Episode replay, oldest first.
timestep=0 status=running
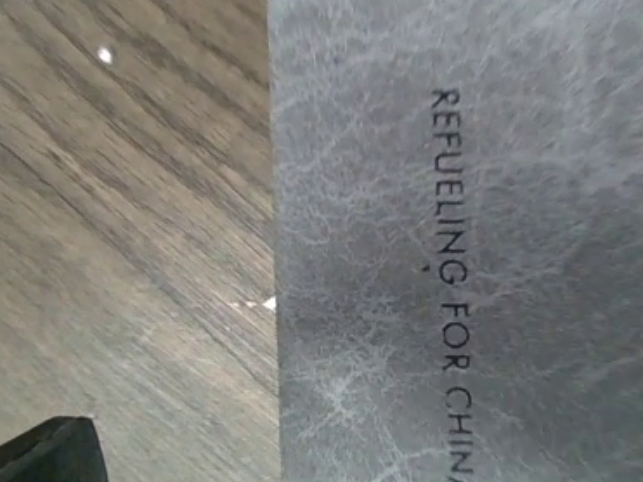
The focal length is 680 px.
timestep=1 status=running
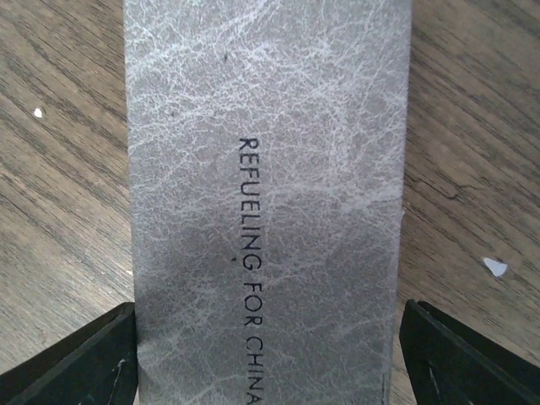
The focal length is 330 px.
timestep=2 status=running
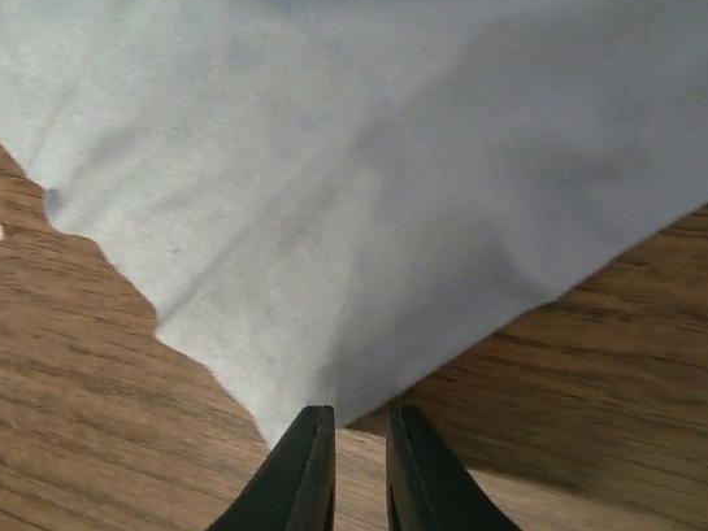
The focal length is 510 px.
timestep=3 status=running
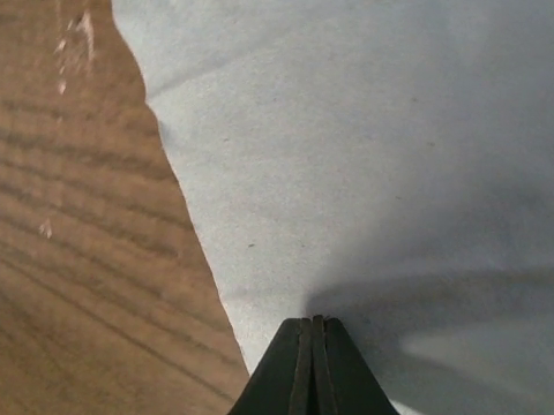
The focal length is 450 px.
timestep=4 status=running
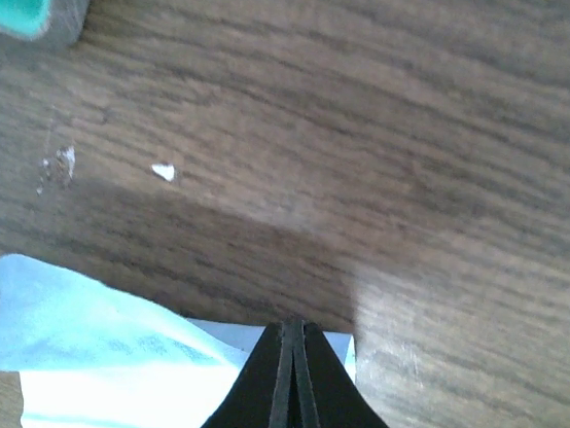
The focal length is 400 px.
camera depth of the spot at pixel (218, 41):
4.8 inches
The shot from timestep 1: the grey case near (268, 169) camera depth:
3.0 inches
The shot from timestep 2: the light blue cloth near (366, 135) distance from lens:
3.2 inches
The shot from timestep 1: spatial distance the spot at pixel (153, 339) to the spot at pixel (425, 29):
4.7 inches
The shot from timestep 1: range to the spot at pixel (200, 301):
3.2 inches
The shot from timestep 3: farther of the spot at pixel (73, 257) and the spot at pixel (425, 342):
The spot at pixel (73, 257)
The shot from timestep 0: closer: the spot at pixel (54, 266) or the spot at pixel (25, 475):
The spot at pixel (25, 475)
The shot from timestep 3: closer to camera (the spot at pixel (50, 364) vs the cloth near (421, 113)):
The cloth near (421, 113)
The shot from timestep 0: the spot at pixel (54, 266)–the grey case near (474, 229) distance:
4.2 inches
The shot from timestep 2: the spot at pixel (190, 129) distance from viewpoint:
3.6 inches
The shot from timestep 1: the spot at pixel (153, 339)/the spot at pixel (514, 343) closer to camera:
The spot at pixel (153, 339)
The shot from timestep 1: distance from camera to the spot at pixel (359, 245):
3.0 inches
